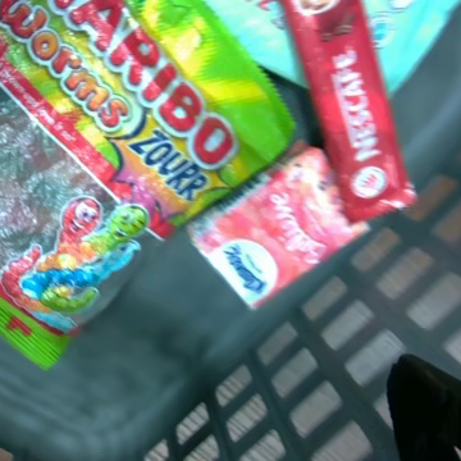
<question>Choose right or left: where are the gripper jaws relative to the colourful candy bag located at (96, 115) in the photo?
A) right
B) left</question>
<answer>A</answer>
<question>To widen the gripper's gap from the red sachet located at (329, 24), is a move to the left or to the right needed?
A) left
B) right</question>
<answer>A</answer>
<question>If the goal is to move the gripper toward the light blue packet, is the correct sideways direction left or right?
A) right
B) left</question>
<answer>A</answer>
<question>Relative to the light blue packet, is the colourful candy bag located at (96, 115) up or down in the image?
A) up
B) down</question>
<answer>B</answer>
